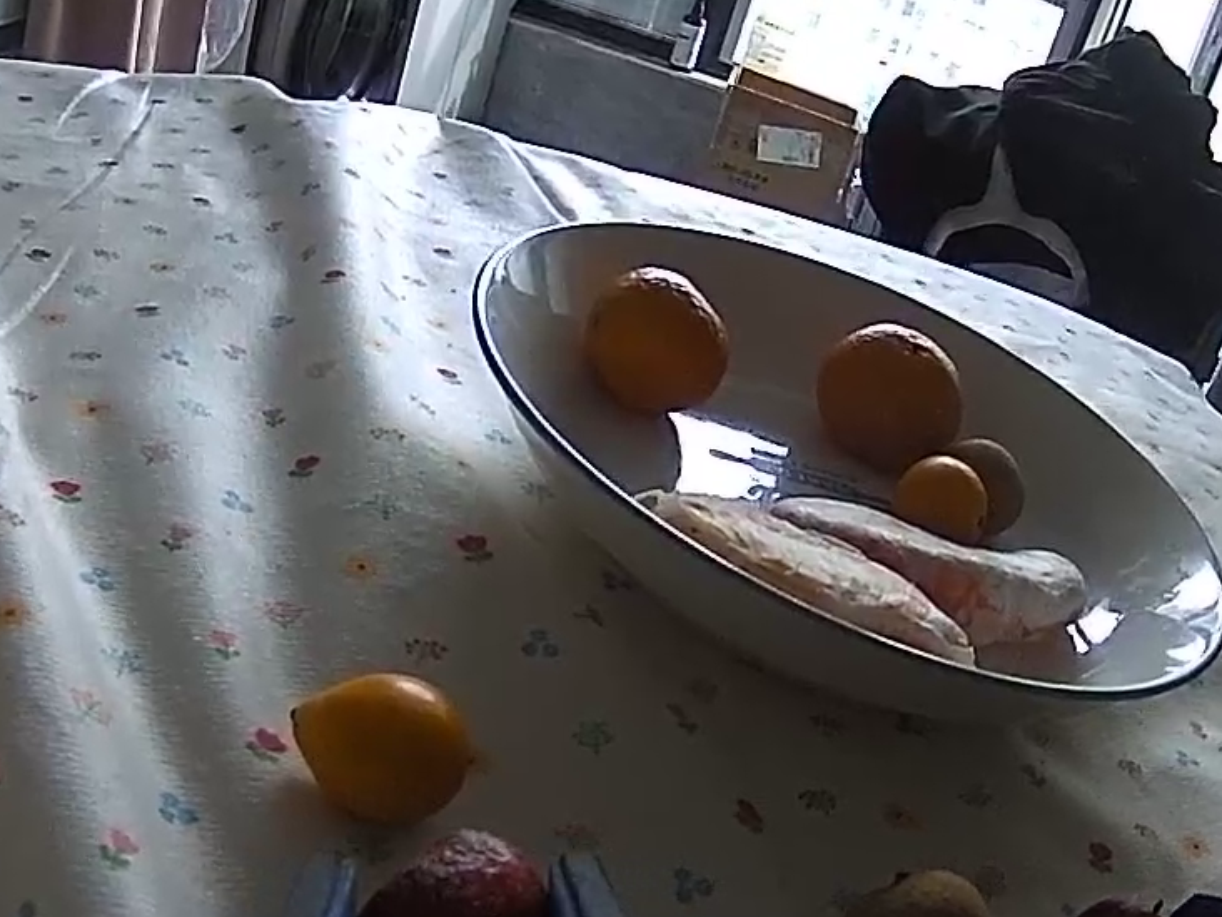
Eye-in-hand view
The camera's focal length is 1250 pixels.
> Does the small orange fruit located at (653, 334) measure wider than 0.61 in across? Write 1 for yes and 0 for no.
1
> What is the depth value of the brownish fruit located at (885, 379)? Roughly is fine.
13 in
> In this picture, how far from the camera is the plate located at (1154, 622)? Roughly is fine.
11 in
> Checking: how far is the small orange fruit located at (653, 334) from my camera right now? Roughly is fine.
13 in
